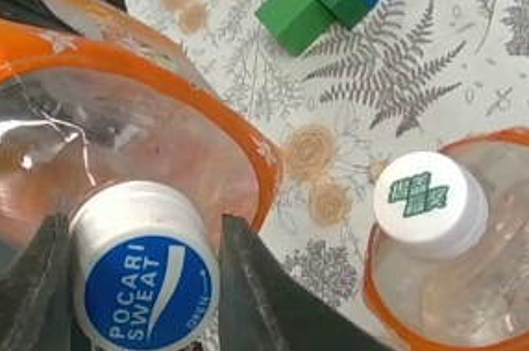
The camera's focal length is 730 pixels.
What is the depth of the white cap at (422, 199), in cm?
21.0
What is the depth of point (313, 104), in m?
0.497
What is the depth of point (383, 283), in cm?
26.2
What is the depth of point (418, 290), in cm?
24.6
